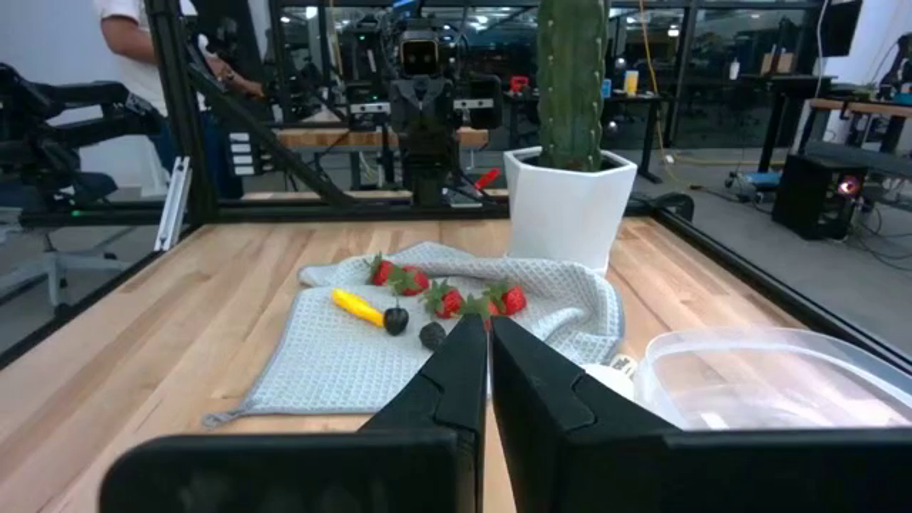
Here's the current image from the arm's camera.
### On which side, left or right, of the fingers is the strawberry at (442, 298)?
Left.

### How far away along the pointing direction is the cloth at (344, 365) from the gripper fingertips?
23.5 cm.

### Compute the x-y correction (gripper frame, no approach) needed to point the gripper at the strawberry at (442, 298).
Left: 2.1 cm, then down: 14.4 cm.

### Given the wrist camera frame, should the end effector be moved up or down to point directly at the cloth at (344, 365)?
Down.

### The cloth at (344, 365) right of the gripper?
No.

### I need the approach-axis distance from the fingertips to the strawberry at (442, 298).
31.5 cm.

